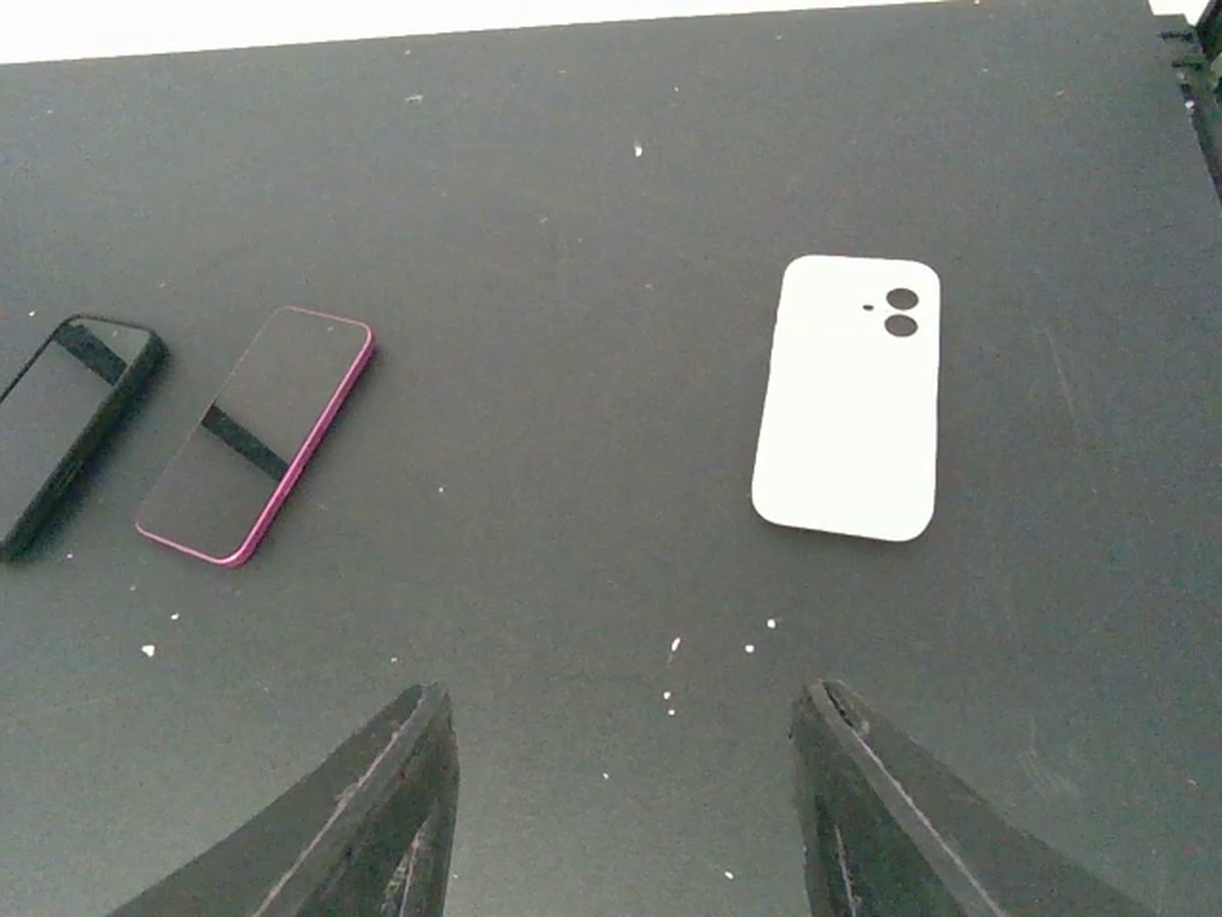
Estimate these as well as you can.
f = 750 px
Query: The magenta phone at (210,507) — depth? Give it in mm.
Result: 377 mm
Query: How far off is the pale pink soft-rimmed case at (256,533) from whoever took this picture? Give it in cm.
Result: 36.4 cm
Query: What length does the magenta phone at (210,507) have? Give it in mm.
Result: 150 mm
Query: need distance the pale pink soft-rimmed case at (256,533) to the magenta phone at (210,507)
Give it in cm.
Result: 3.5 cm
